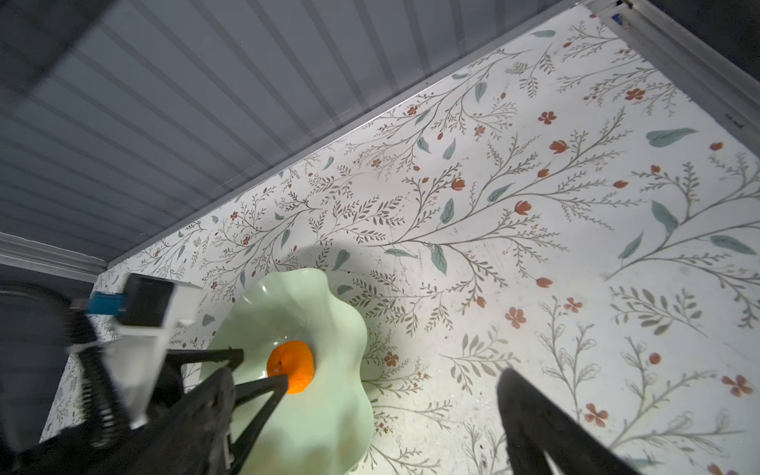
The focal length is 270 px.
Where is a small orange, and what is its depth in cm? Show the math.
Location: (291, 358)
Edge pixels: (275, 348), (310, 381)
Apparent size = sqrt((310 - 275)**2 + (381 - 348)**2) = 48 px
Real size ~ 5.3 cm
Distance from the camera = focal length * real size / apparent size = 270 * 5.3 / 48 = 29.8 cm
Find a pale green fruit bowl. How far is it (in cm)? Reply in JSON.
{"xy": [315, 436], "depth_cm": 28.3}
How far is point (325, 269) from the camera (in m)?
0.365
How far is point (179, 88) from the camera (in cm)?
39.7
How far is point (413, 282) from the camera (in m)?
0.301
